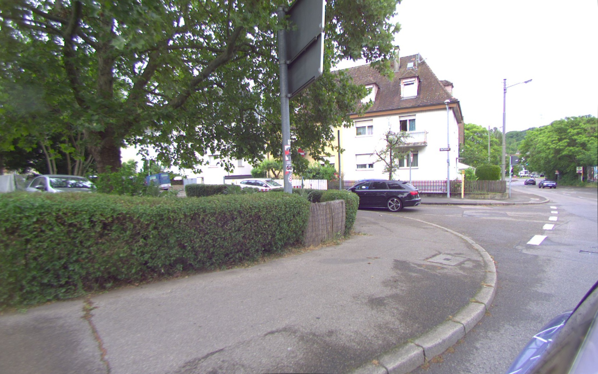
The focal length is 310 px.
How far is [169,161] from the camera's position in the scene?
39.7 feet

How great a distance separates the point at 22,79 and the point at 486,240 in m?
10.5

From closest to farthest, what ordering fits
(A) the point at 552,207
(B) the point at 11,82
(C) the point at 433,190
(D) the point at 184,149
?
(B) the point at 11,82 → (D) the point at 184,149 → (A) the point at 552,207 → (C) the point at 433,190

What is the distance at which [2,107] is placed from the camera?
8.12 metres

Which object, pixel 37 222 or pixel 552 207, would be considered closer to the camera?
pixel 37 222

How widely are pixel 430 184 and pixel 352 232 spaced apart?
15382mm

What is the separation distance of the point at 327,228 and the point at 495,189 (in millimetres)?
18003

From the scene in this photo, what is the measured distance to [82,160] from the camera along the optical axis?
432 inches

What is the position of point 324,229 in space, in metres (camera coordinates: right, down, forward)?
(0.62, 0.93, 6.49)

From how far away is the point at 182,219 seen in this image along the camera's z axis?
13.0ft

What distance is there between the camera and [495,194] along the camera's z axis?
19.8m

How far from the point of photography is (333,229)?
6.90 meters

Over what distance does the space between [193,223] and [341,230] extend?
12.4ft

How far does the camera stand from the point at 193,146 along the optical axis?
11.5 m

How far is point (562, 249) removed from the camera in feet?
22.3

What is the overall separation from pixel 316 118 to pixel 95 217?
632 centimetres

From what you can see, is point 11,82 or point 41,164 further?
point 41,164

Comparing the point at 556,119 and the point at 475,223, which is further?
the point at 556,119

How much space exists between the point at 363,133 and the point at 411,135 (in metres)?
5.89

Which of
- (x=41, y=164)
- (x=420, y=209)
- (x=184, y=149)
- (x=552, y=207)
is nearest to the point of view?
(x=184, y=149)

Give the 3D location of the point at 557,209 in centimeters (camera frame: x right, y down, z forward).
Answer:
(1276, 121, 1501)

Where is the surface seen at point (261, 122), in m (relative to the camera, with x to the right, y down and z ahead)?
(-1.29, -2.23, 11.76)

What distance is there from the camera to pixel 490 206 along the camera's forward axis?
16617 mm
